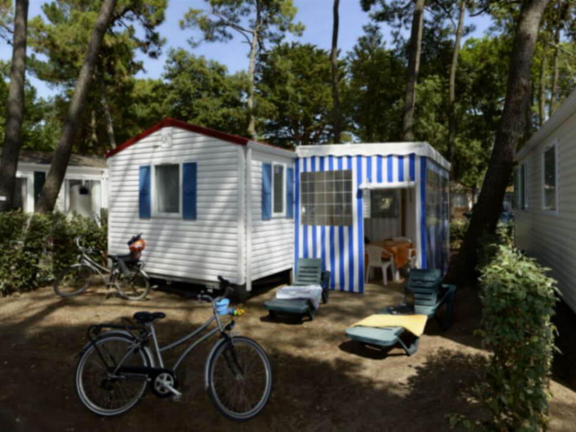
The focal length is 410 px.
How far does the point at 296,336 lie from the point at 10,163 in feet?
27.7

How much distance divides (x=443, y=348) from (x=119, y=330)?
401cm

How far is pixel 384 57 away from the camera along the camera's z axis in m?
22.6

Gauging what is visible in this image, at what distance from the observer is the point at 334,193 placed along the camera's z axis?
8.96 m

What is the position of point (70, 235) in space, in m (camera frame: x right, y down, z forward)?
(-4.80, 0.42, 8.84)

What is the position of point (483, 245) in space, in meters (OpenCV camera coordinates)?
(3.26, 0.49, 7.15)

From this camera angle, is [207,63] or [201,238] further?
[207,63]

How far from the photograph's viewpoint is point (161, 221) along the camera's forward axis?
8.75 m

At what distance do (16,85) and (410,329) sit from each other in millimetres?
10937

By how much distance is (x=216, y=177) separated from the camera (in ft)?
26.2

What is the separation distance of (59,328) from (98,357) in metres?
3.04

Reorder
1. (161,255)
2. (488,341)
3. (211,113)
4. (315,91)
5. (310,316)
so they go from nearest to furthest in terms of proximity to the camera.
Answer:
(488,341)
(310,316)
(161,255)
(211,113)
(315,91)

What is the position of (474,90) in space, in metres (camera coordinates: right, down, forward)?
(9.95, -6.74, 22.94)

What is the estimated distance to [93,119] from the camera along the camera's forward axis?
24431 mm

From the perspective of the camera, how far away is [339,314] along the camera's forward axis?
7.33m

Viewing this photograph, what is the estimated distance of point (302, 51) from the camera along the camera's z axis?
2981cm

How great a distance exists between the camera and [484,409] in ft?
12.4

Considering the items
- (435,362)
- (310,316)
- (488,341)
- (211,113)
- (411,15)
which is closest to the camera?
(488,341)

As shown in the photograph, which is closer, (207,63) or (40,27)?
(40,27)

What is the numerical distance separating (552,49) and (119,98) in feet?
73.4

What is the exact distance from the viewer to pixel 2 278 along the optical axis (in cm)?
777

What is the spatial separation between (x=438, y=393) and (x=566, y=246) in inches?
135

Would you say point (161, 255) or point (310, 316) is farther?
point (161, 255)
